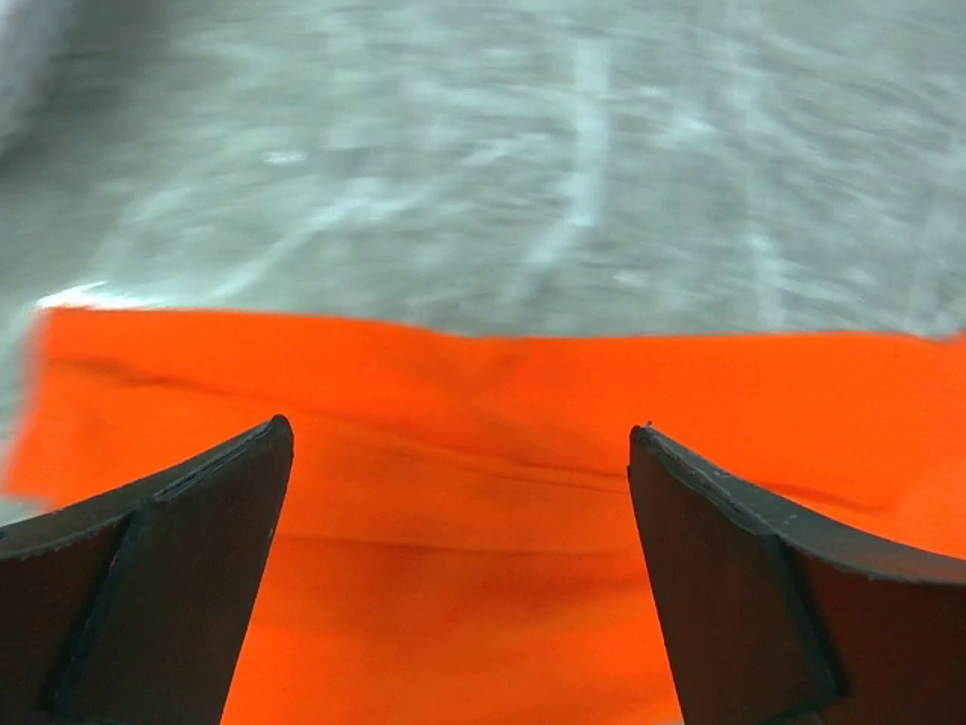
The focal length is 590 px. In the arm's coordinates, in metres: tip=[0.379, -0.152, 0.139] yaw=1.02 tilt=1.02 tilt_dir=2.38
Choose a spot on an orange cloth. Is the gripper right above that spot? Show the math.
Orange cloth: pixel (458, 577)
Where the gripper would land: (379, 431)
Gap right in the image ≈ 0.037 m
Gap up in the image ≈ -0.065 m
Image right, in the arm's axes = (cos(yaw), sin(yaw)) = (cos(1.02), sin(1.02)) = (0.523, 0.852)
Image up, in the arm's axes = (-sin(yaw), cos(yaw)) = (-0.852, 0.523)
Move = gap right * image right + gap up * image up = 0.037 * (0.523, 0.852) + (-0.065) * (-0.852, 0.523) = (0.075, -0.002) m
Target = tip + move = (0.379, -0.152) + (0.075, -0.002) = (0.454, -0.154) m
Length of the move = sqrt(0.075^2 + (-0.002)^2) = 0.075 m
Lined up (within 0.02 m)? 0.075 >= 0.02, so no
